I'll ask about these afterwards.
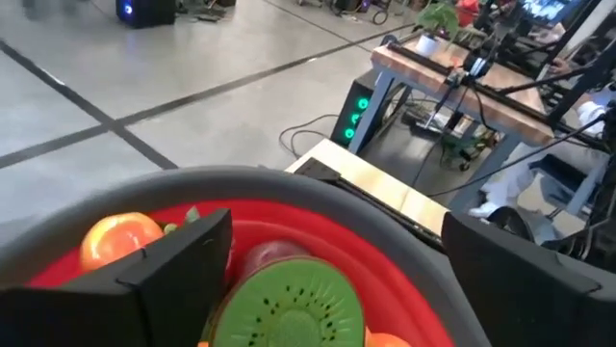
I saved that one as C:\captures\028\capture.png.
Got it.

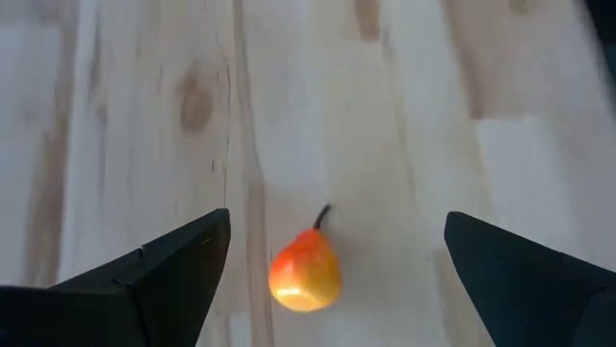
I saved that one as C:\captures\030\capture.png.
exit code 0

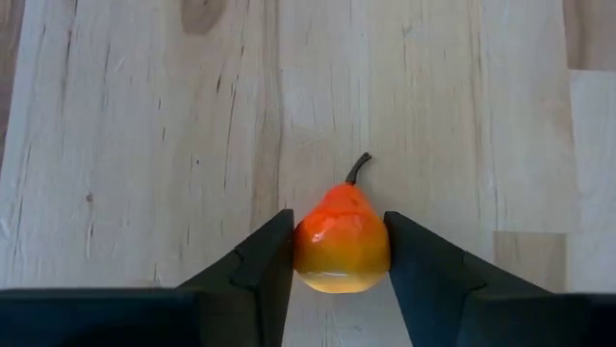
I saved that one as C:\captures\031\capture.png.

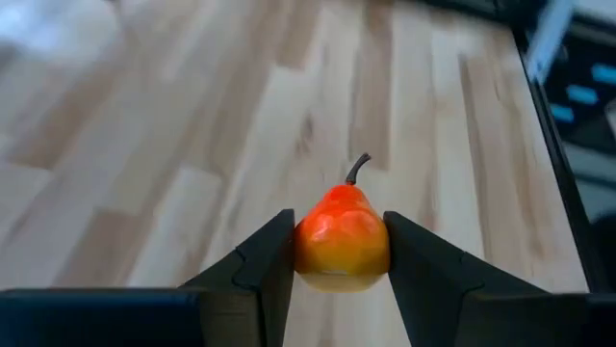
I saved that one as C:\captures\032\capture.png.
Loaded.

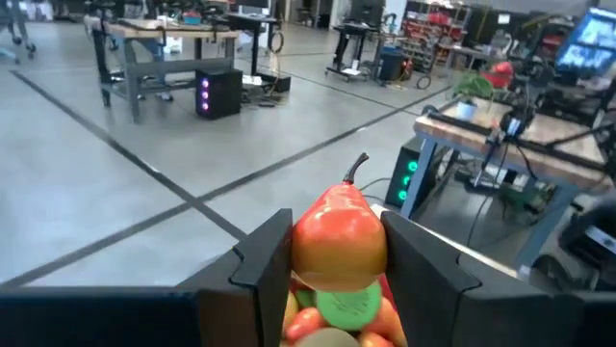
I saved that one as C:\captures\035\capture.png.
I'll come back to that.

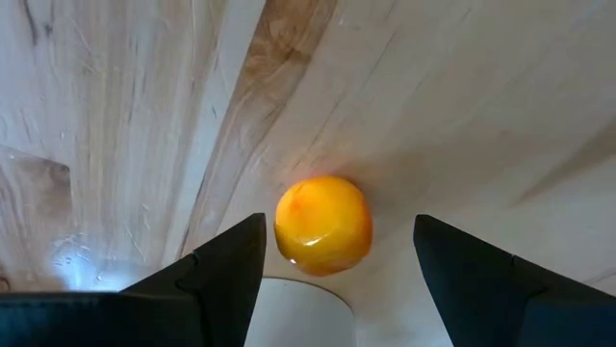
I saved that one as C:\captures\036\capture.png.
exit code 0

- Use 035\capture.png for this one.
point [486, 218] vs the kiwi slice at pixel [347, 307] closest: The kiwi slice at pixel [347, 307].
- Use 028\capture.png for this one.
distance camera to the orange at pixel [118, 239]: 0.4ft.
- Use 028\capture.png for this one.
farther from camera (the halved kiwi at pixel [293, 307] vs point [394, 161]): Point [394, 161].
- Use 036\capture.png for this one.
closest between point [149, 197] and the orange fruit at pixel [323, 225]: The orange fruit at pixel [323, 225].
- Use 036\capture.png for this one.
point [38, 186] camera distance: 0.4ft.
